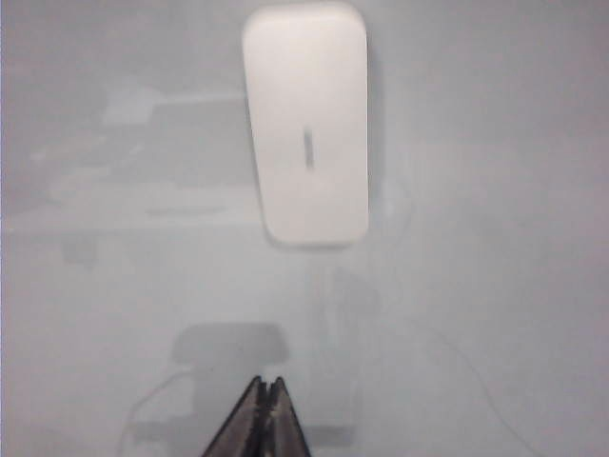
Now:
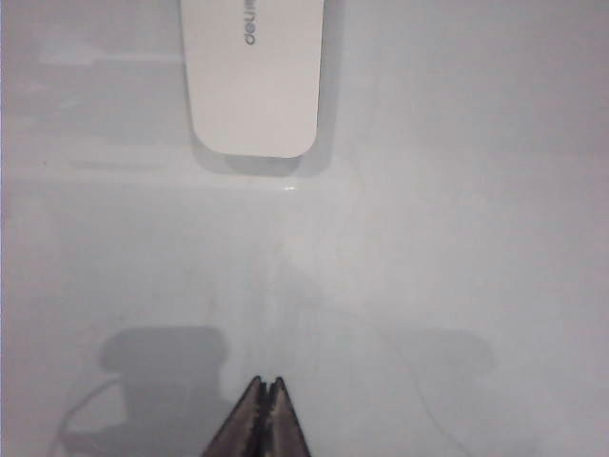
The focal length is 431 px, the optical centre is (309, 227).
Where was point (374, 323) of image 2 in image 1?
[432, 370]
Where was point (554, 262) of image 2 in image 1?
[596, 310]
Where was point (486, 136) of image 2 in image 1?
[520, 209]
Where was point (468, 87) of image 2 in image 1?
[499, 171]
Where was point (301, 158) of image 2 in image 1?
[356, 240]
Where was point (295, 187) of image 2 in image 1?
[353, 263]
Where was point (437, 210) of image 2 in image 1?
[481, 273]
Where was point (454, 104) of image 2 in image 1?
[487, 186]
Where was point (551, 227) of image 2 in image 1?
[590, 280]
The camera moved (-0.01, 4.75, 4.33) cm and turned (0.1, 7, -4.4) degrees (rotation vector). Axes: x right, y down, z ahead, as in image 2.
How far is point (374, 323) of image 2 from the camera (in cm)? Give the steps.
Same point in image 1: (432, 370)
Lens distortion: small
Corrected for the turn = (432, 370) rotated by (-0.1, -7, 4.4) degrees = (366, 374)
Shift in y = 374 - 323 = 51 px
Pixels from centre = 374 - 227 = 147 px
Depth = (focal length * move down - pixels from centre * move ahead) / shift = (431 * 4.75 - 147 * 4.33) / 51 = (2047.25 - 636.51) / 51 = 1410.74 / 51 = 27.7 cm
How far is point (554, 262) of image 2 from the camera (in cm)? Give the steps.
Same point in image 1: (596, 310)
Lens distortion: small
Corrected for the turn = (596, 310) rotated by (-0.1, -7, 4.4) degrees = (519, 324)
Shift in y = 324 - 262 = 62 px
Pixels from centre = 324 - 227 = 97 px
Depth = (focal length * move down - pixels from centre * move ahead) / shift = (431 * 4.75 - 97 * 4.33) / 62 = (2047.25 - 420.01) / 62 = 1627.24 / 62 = 26.2 cm
